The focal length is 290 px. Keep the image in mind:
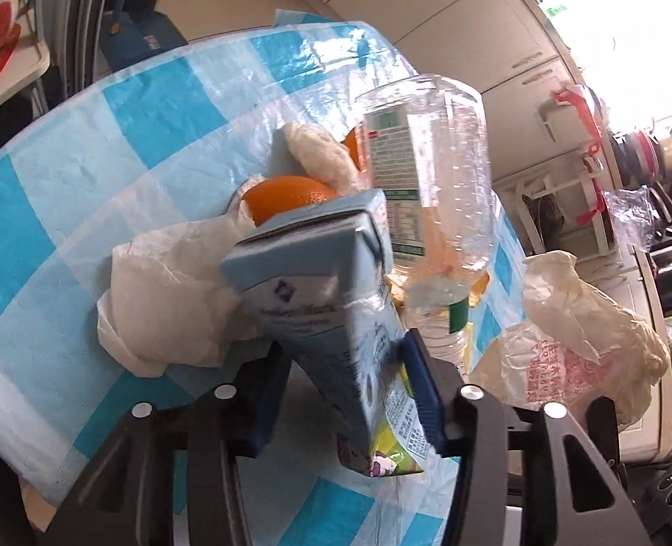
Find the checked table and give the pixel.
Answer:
(86,167)

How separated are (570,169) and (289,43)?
1.061m

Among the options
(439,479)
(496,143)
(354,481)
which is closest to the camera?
(354,481)

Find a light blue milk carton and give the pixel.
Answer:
(328,313)

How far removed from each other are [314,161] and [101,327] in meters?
0.131

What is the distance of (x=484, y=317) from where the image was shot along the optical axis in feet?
0.935

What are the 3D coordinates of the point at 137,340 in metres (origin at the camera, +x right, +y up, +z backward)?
(-0.068, -0.024, -0.081)

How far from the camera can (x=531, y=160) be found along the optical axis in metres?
0.927

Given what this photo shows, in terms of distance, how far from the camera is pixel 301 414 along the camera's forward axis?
0.441 ft

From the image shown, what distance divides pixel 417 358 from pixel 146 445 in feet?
0.294

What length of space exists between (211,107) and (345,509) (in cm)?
24.8

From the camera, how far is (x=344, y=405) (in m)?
0.089

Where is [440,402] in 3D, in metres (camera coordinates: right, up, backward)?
(0.029, -0.037, -0.073)

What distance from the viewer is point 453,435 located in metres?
0.063

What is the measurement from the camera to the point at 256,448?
63mm

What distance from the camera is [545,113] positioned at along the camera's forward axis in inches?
28.22

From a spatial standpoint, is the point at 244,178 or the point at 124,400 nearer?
the point at 124,400

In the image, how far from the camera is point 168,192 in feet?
0.385

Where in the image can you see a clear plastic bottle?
(428, 157)

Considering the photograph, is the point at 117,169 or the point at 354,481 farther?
the point at 354,481
